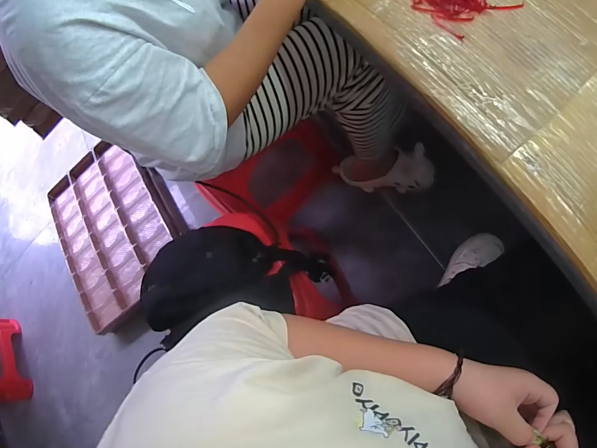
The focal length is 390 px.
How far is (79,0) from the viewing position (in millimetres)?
268

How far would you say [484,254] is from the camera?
2.601 feet

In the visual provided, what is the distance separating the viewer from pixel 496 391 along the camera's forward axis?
0.991 feet

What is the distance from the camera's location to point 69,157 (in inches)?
62.84

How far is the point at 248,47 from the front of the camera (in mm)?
408

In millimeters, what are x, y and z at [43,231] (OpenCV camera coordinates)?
(-1173, 65, 1511)

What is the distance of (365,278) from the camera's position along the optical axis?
44.72 inches

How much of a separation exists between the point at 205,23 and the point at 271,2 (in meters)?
0.089

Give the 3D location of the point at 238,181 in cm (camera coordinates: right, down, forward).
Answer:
(-13.6, -9.5, 87.7)

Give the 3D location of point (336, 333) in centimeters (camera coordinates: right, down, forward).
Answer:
(3.6, 10.8, 37.1)

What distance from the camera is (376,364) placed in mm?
331

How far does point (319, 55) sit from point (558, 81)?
39.2 centimetres

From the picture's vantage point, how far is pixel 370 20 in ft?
1.229

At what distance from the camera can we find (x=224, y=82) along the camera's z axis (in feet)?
1.392
